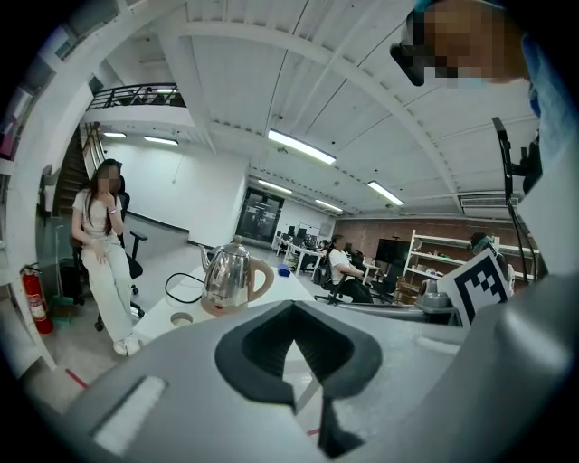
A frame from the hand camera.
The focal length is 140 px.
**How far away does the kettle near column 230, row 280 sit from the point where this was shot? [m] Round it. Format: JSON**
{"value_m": 0.34}

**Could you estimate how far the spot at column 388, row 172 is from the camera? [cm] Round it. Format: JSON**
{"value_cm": 238}

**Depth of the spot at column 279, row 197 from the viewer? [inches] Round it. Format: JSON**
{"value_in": 193}

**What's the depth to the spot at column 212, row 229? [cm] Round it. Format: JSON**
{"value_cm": 340}

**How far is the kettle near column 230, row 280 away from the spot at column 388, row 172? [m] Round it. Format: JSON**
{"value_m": 3.31}

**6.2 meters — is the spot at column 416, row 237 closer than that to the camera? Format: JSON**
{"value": true}

